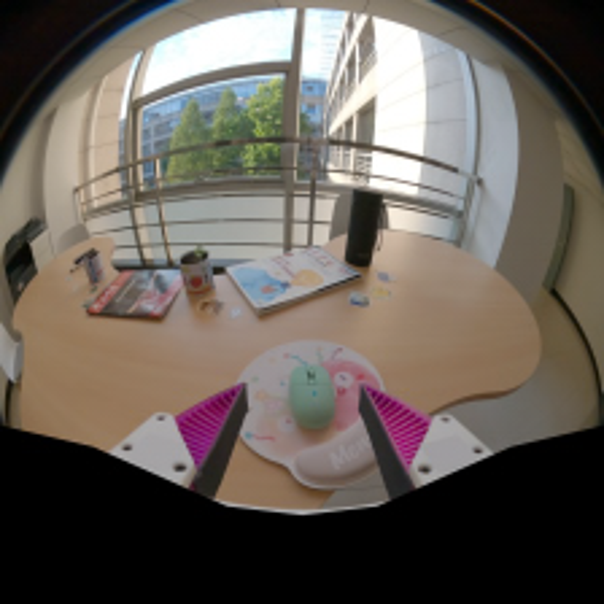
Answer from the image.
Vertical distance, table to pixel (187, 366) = 0.0 cm.
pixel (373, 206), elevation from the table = 17.7 cm.
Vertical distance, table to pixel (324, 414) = 3.0 cm.
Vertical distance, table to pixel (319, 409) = 3.4 cm.
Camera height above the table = 29.7 cm.
